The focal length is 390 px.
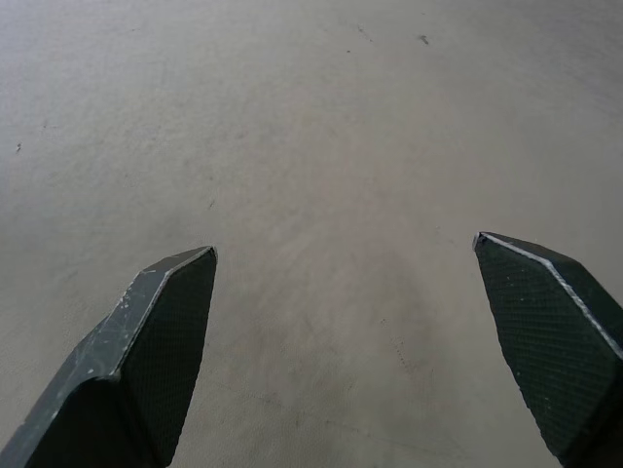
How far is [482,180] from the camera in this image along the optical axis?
168 mm

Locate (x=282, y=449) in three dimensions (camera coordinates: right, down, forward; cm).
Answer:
(-0.8, 5.9, 10.5)

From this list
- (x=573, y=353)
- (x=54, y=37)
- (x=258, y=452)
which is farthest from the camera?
(x=54, y=37)

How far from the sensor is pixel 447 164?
0.173 metres

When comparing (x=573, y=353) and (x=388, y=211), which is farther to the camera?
(x=388, y=211)

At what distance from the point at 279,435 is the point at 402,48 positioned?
0.202m

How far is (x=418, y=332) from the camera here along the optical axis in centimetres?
12.9

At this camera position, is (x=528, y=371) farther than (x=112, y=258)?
No

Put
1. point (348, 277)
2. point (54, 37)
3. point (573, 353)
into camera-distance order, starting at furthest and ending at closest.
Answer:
point (54, 37) > point (348, 277) > point (573, 353)

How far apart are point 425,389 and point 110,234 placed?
0.376 ft

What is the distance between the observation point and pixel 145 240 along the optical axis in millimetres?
130

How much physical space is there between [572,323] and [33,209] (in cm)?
15.4

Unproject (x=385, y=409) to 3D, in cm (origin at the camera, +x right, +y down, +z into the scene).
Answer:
(2.2, 5.2, 11.5)

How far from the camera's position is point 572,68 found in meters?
0.229

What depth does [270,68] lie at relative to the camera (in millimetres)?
189

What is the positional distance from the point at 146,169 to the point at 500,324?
0.424ft

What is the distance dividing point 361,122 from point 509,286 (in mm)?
116

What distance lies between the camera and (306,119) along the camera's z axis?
6.86 inches

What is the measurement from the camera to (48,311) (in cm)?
11.1

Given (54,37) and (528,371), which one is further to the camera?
(54,37)

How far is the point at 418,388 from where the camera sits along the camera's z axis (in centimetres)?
11.9

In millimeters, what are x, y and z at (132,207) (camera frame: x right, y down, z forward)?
(-63, -10, 135)

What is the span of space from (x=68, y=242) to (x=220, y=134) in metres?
0.072
